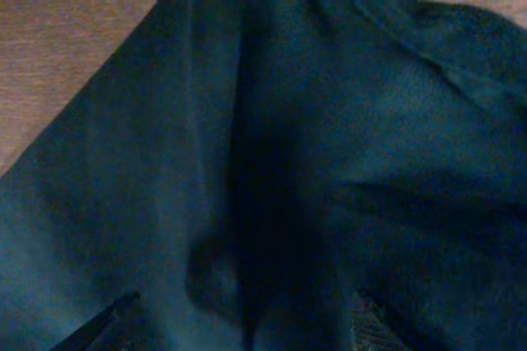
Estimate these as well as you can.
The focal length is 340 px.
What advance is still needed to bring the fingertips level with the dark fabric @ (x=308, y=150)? 4.0 centimeters
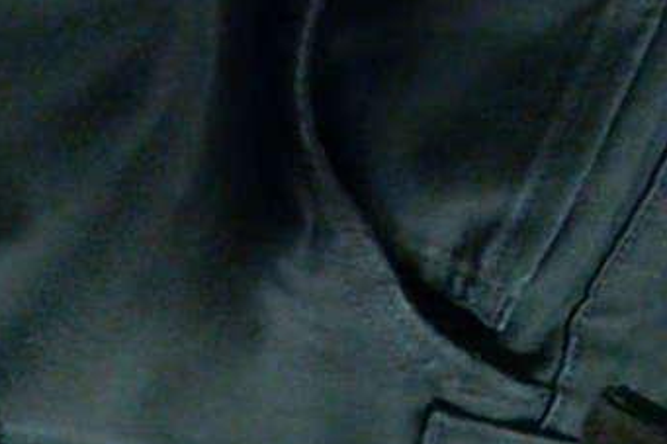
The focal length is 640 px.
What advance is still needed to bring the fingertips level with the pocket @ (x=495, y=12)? 5.7 centimeters
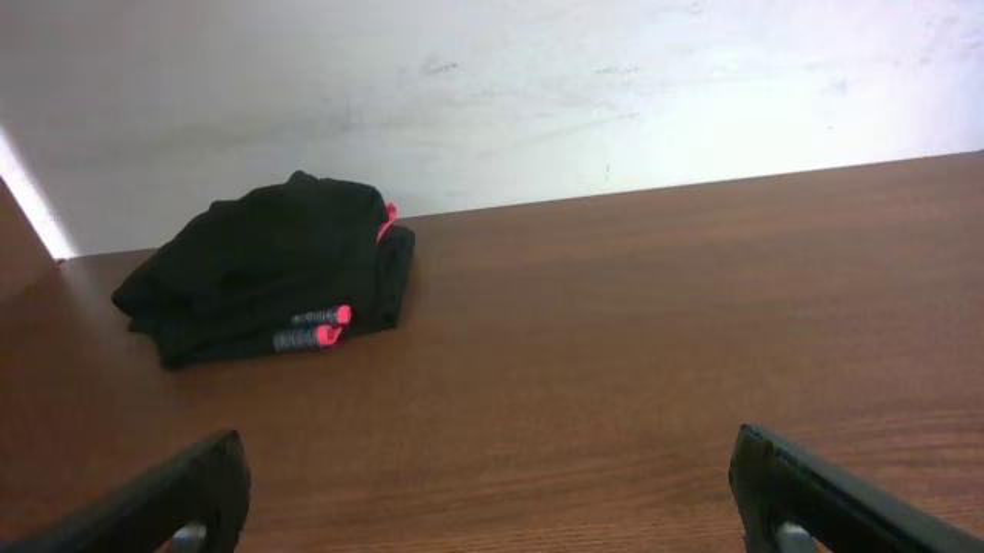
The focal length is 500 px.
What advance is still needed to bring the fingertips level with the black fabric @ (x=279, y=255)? 31.0 centimeters
